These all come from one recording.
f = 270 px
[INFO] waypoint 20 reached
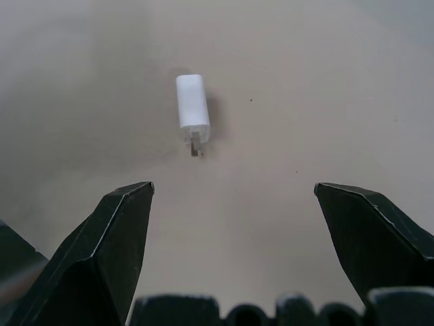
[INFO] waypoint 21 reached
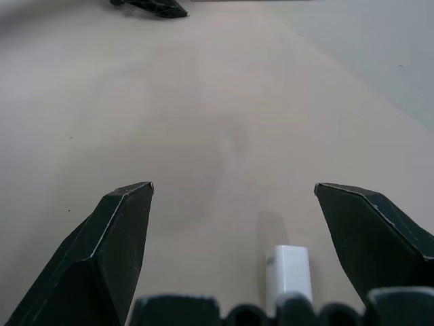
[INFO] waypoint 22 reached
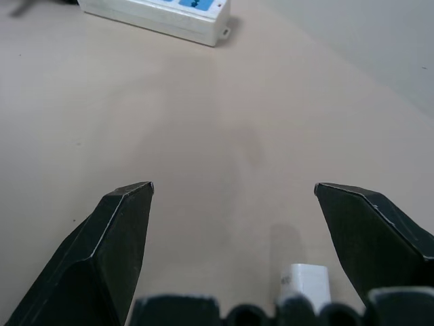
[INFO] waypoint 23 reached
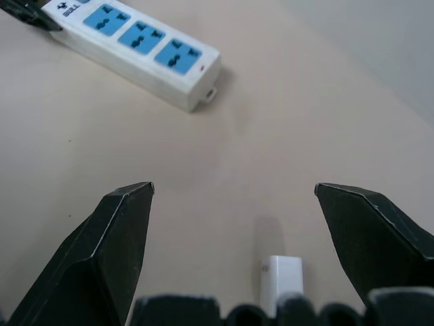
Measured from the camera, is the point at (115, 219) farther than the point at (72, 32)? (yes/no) No
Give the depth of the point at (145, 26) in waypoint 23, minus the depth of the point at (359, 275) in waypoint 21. 17cm
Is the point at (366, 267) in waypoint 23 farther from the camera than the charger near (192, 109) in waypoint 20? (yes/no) No
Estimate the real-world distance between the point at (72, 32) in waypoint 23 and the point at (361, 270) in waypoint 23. 28cm
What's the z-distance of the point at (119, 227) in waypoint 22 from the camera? 7cm
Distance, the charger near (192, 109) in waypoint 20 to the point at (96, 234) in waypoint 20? 16cm
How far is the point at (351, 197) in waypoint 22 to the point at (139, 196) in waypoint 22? 7cm
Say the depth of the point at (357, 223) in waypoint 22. 8cm
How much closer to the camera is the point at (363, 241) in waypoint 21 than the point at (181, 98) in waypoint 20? 15cm
